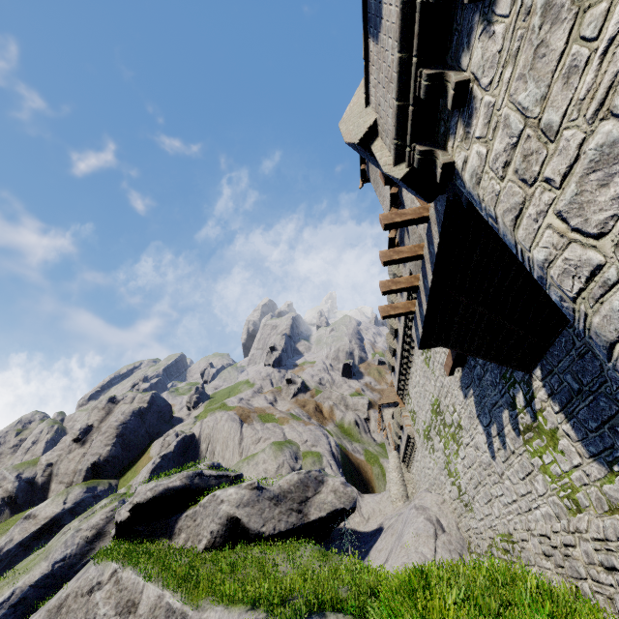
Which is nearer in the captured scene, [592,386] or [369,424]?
[592,386]

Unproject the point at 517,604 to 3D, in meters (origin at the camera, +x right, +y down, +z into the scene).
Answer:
(5.27, 7.45, 7.82)

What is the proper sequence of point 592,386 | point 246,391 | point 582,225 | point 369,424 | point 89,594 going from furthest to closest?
point 246,391 > point 369,424 > point 89,594 > point 592,386 > point 582,225

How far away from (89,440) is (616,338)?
75096mm

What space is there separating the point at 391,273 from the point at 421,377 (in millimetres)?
8075

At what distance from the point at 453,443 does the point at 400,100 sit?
741 inches

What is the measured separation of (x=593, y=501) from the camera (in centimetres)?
794

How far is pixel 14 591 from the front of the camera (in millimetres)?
25594

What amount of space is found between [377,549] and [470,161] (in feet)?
106

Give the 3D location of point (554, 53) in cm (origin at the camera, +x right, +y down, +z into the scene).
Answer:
(201, -210, 254)

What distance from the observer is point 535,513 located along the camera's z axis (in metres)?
10.8

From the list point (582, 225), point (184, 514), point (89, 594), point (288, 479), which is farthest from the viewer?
point (288, 479)

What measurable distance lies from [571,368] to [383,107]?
776cm

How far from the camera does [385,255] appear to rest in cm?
1075

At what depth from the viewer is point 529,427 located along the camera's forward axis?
10.2 m

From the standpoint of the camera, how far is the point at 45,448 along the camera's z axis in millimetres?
70188

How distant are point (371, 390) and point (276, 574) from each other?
62.4 m

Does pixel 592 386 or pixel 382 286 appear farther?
pixel 382 286

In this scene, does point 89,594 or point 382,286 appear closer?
point 382,286

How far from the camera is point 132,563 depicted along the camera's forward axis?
19.2 metres

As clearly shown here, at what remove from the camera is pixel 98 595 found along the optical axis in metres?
18.2

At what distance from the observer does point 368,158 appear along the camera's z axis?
24.7 feet

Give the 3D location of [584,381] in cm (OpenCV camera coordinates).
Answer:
(670, 175, 753)
